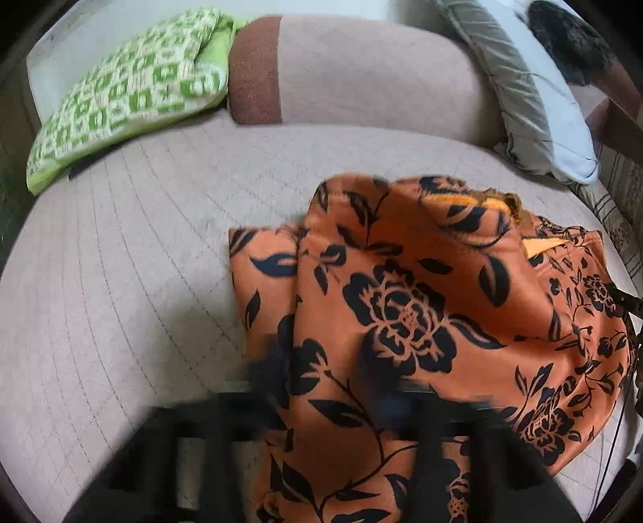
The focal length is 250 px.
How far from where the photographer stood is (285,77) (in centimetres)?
36.1

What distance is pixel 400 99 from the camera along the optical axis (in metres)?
0.394

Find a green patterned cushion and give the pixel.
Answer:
(129, 101)

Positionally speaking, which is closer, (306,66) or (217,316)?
(217,316)

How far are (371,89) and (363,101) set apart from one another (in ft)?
0.108

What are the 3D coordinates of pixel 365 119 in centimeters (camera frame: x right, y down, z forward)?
(9.3, -32.1, 42.9)

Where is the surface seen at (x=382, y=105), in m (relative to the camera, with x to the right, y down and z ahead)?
(0.126, -0.348, 0.406)

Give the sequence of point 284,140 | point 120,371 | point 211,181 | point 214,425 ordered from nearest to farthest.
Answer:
point 214,425 < point 120,371 < point 211,181 < point 284,140

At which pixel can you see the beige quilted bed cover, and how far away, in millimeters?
(121,282), 186 millimeters

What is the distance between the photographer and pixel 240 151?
316mm

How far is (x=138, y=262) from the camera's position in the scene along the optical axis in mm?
200

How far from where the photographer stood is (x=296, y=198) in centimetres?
25.6

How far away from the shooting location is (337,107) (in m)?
0.411

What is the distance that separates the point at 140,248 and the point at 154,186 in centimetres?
11.8

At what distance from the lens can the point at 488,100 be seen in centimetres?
34.5

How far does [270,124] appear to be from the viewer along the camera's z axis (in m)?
0.404

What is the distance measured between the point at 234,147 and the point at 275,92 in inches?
7.03

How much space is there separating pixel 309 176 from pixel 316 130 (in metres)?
0.153

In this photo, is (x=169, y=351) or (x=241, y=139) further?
(x=241, y=139)
